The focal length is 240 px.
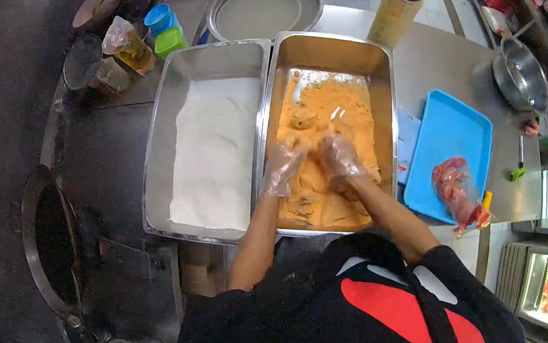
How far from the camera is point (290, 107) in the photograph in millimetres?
676

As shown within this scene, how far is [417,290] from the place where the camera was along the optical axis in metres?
0.216

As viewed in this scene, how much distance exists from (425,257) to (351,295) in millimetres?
161

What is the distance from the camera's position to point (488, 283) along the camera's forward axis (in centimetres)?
108.7

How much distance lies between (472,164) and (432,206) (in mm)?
219

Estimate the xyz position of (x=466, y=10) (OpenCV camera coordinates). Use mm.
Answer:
(1718, -1566, 1292)

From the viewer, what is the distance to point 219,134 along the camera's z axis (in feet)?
2.179

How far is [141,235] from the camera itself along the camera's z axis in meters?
0.567

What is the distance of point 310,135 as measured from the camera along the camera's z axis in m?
0.578

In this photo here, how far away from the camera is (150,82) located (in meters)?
0.703

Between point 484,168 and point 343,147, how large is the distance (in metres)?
0.546

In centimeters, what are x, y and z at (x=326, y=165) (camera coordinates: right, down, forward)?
(11.7, -1.3, 52.4)

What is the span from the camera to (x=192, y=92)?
0.695 metres

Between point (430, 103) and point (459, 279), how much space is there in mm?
556

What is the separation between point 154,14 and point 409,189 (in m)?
0.950

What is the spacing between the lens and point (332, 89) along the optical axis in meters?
0.681

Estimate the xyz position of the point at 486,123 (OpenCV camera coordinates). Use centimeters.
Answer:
(69.7, -16.4, 54.7)

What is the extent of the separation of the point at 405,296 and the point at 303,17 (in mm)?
737
